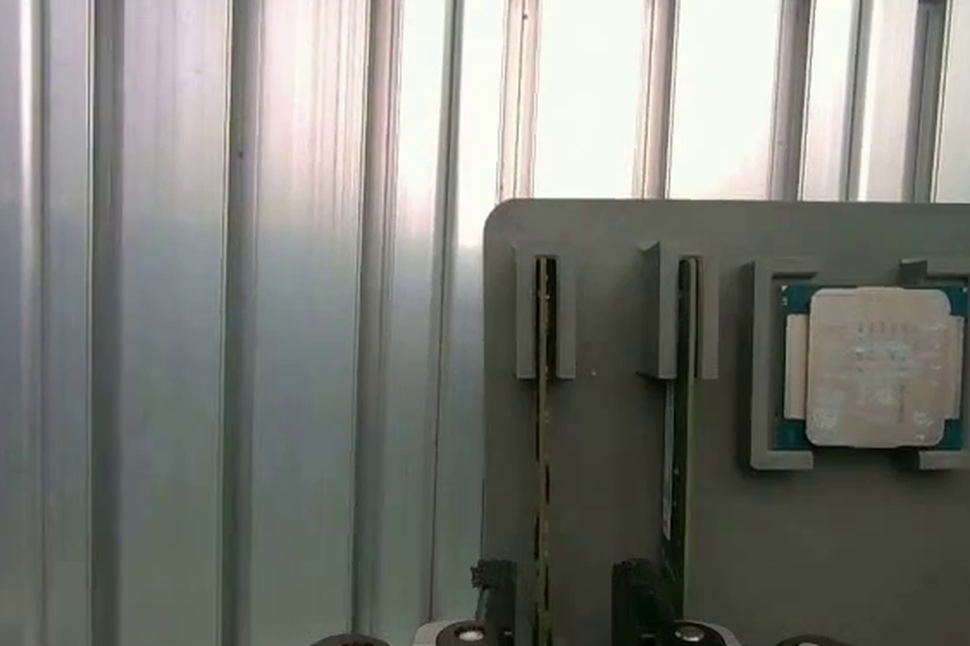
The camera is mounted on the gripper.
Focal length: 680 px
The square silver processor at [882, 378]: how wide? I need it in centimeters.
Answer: 4.3 cm
